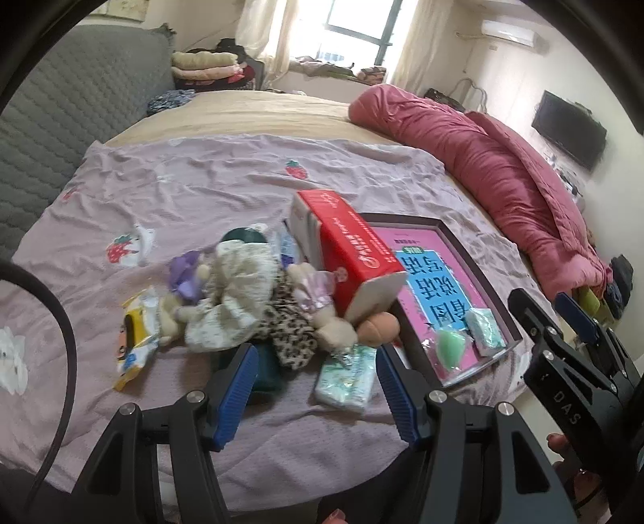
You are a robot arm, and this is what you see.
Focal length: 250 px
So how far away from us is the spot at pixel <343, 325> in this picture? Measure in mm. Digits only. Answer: 249
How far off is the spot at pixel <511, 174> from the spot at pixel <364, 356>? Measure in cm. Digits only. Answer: 79.6
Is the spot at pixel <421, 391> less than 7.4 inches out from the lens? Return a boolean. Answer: True
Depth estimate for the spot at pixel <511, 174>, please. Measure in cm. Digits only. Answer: 57.1
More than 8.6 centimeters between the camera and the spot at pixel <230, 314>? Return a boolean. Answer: True
